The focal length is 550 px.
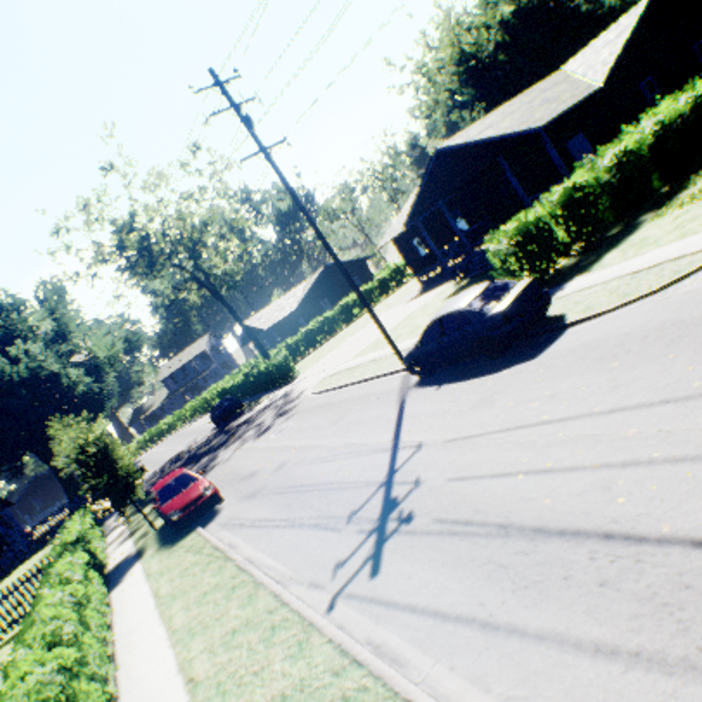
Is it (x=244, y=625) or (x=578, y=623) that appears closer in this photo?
(x=578, y=623)

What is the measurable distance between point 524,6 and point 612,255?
4940cm

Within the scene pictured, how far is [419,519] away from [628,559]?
3.75 meters

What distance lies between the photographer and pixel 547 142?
2548 cm

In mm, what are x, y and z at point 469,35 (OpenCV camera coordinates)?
(10897, -29671, 56215)

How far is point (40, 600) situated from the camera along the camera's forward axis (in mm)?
12441

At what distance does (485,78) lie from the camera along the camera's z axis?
59581 mm

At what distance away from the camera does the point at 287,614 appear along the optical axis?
820cm

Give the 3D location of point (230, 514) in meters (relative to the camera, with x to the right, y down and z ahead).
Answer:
(-3.70, 5.01, 16.26)

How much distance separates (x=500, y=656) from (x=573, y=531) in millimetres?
1783

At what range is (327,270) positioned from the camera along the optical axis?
66218mm

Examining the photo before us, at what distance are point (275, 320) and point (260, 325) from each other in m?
2.01

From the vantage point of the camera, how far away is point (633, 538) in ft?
18.9

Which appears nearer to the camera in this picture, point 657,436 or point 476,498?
point 657,436

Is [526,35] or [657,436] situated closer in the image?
[657,436]

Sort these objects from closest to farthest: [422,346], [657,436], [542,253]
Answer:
[657,436] < [422,346] < [542,253]

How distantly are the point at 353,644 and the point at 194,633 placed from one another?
175 inches

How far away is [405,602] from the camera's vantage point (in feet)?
22.9

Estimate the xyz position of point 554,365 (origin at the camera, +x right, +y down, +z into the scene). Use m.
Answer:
(4.06, 0.35, 11.63)

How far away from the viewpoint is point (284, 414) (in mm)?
28082

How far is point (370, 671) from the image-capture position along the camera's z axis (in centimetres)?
592

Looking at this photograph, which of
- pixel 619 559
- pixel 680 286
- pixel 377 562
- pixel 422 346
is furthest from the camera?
pixel 422 346

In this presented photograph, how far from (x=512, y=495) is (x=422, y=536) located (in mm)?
1466
